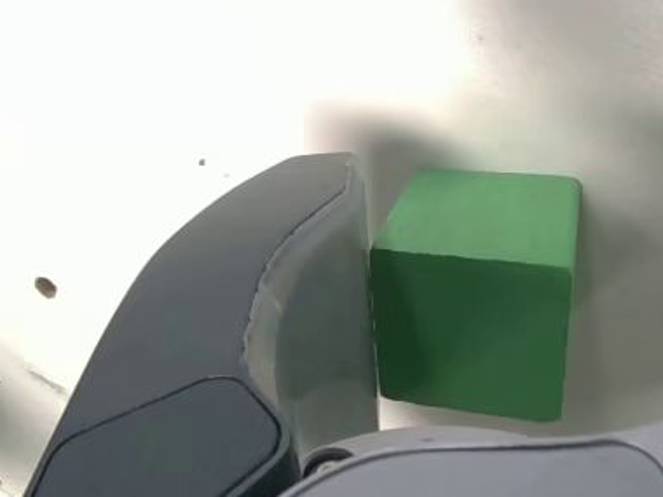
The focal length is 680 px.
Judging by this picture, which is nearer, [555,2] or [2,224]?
[555,2]

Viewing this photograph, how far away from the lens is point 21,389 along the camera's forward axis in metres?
0.274

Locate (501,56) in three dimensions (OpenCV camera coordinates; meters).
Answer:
(0.038, -0.043, 0.148)

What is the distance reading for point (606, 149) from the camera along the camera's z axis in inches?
5.92

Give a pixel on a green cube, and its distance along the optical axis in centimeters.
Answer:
[478, 302], 13.3 centimeters

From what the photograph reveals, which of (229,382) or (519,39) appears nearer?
(229,382)

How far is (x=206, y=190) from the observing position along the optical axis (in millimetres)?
194

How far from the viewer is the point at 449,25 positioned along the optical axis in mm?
148

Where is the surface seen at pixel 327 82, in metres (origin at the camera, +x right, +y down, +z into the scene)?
(-0.001, -0.041, 0.165)

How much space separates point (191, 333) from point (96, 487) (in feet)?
0.070

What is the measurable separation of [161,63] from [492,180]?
0.298 ft

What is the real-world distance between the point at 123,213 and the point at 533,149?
0.403 ft

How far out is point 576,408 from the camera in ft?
0.623

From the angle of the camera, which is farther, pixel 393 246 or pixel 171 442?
pixel 393 246

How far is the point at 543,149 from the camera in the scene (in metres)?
0.155

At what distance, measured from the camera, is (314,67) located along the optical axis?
0.538 ft

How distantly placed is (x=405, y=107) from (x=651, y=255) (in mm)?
69

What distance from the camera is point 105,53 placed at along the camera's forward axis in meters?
0.182
